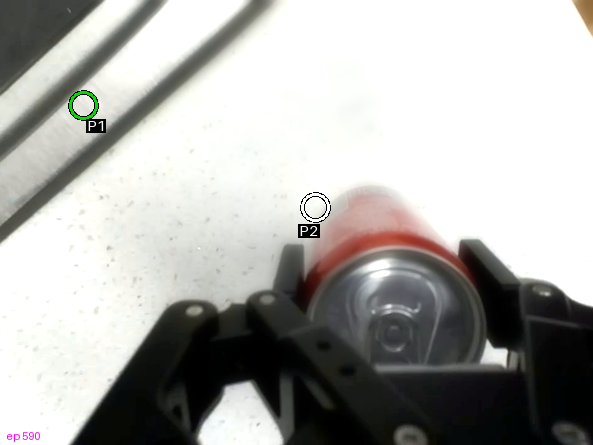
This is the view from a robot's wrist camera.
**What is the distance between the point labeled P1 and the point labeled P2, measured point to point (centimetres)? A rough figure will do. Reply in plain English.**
It's about 12 centimeters.

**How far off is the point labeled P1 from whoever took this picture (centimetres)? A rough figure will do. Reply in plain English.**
That's 21 centimeters.

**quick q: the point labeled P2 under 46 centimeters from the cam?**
yes

